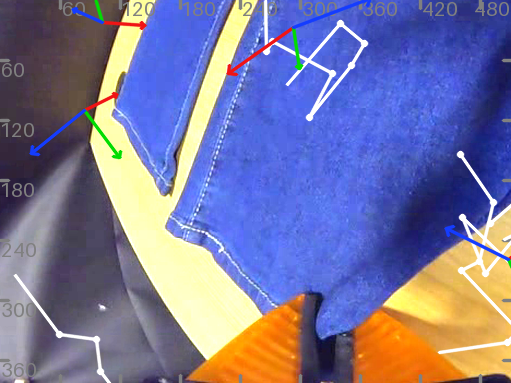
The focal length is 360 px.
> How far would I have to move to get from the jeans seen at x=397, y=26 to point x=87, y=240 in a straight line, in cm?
61.9
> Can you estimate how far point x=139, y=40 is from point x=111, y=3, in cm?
16.2
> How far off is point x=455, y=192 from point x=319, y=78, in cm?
8.6
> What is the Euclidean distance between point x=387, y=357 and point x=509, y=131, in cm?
8.6
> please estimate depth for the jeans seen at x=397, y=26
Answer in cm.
11.4
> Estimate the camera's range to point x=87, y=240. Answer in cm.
58.2
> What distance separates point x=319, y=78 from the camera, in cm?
14.8
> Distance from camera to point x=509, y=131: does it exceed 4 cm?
Yes.
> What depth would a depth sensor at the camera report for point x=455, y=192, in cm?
10.0
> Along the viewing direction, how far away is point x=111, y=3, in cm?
44.3
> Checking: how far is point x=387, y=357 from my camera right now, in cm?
8.7
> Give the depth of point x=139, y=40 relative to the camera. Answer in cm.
37.6
